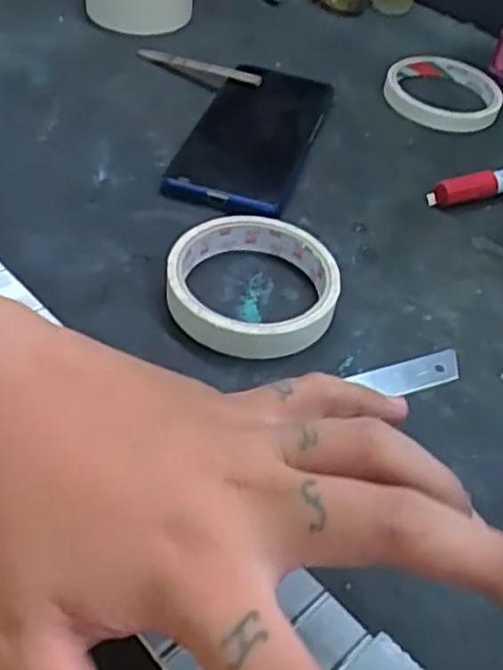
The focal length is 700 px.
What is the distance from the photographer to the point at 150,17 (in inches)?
23.88

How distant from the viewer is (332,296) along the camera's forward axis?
1.183 ft

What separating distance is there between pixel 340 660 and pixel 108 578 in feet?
0.286

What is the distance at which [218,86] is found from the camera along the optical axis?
520mm

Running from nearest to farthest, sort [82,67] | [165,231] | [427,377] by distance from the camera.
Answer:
1. [427,377]
2. [165,231]
3. [82,67]

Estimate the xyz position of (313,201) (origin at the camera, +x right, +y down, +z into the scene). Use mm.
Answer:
(40, -86, 456)

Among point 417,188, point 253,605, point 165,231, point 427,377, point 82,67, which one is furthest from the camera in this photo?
point 82,67

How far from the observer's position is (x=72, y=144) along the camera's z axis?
1.536 feet

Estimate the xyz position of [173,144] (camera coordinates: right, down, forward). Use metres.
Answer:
(-0.053, -0.129, 0.472)

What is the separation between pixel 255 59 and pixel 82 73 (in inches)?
5.35

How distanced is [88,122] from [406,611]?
373 millimetres

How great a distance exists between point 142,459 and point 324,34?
0.530m

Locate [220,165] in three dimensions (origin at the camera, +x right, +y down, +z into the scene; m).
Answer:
(-0.020, -0.111, 0.457)

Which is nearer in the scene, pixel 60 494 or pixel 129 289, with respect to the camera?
pixel 60 494

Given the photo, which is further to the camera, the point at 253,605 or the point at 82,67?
the point at 82,67

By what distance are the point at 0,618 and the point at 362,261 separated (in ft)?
0.952

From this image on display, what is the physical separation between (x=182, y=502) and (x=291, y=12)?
577 mm

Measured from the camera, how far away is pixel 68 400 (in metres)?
0.221

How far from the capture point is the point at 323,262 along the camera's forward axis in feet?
1.258

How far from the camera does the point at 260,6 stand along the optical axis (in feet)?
2.137

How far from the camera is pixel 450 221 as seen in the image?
1.482 ft

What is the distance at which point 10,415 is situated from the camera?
0.212 m

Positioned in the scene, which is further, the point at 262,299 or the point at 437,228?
the point at 437,228
